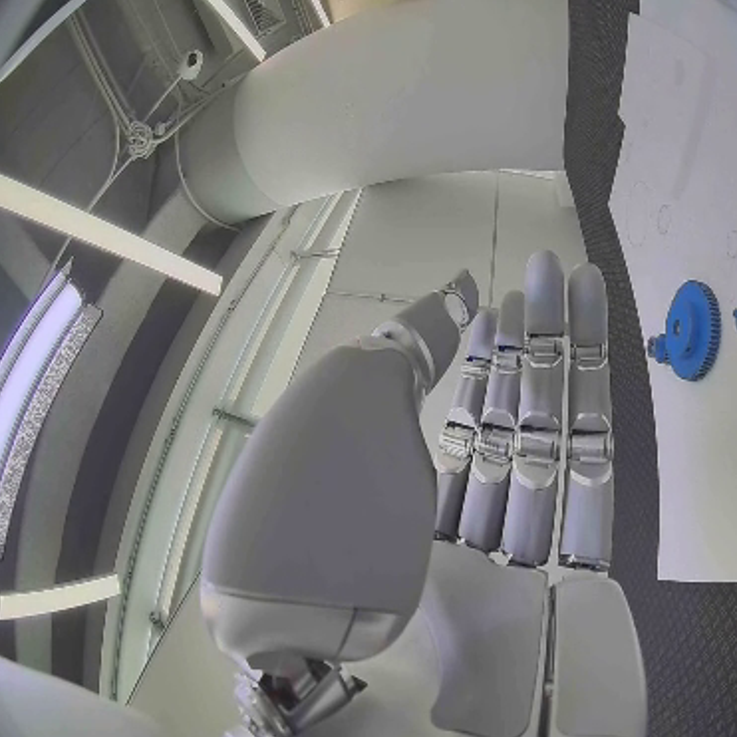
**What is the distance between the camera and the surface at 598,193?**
0.282 m

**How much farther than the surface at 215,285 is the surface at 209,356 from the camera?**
0.270 m

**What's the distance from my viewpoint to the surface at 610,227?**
0.254 m

